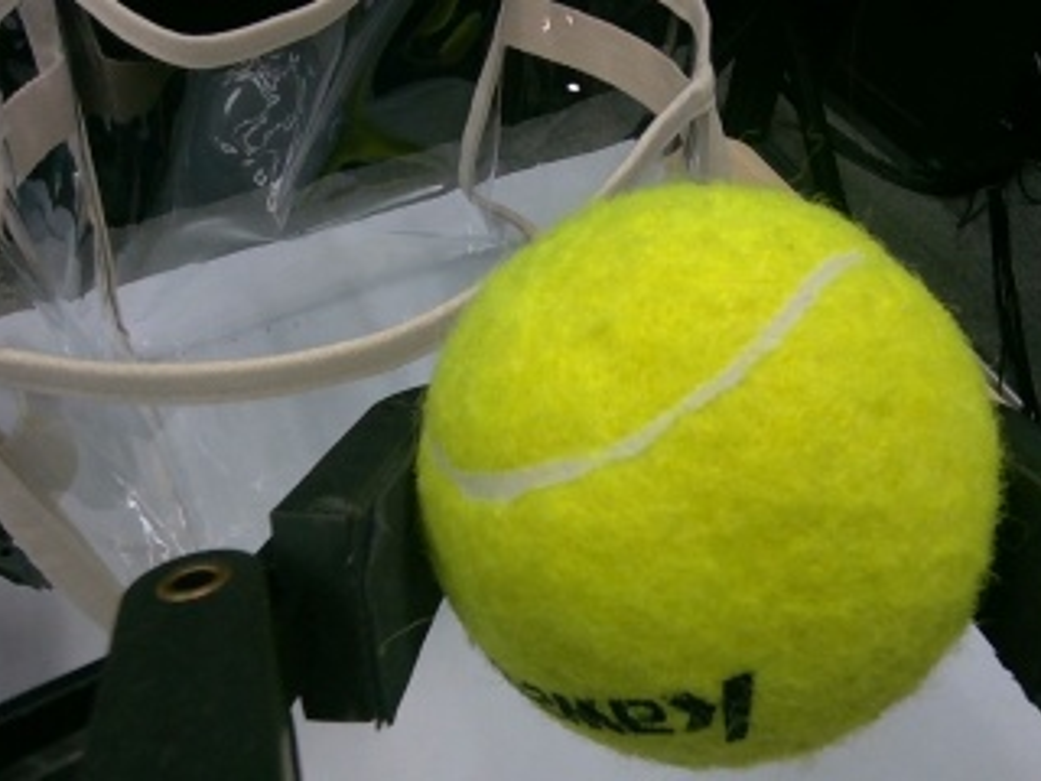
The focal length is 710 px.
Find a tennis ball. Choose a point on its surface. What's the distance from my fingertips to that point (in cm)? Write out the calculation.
Where the fingertips would meet: at (682, 431), depth: about 11.2 cm
Tennis ball: at (710, 457), depth: about 6.0 cm
Ahead = object depth - fingertip depth = 6.0 - 11.2 = -5.2 cm
Right of the fingertips: about -0.2 cm
Down from the fingertips: about -0.1 cm
Total distance = sqrt(ahead^2 + right^2 + down^2) = sqrt((-5.2)^2 + (-0.2)^2 + (-0.1)^2) = 5.2 cm
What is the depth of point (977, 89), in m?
1.40
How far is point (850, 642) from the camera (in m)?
0.06
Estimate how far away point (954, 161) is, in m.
1.51
